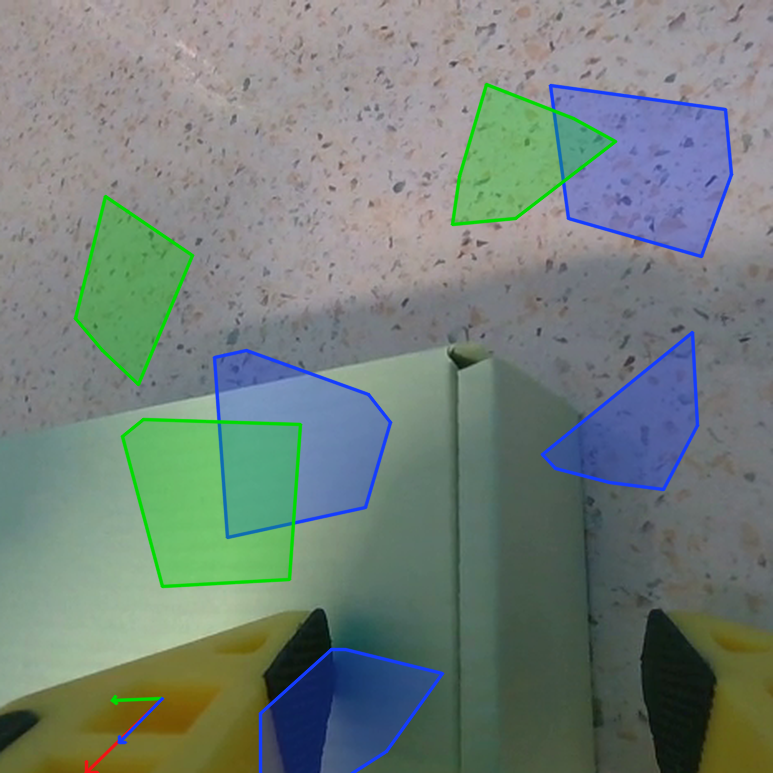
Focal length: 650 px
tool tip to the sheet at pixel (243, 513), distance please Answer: The sheet at pixel (243, 513) sits 4.6 centimeters from the gripper's fingertips.
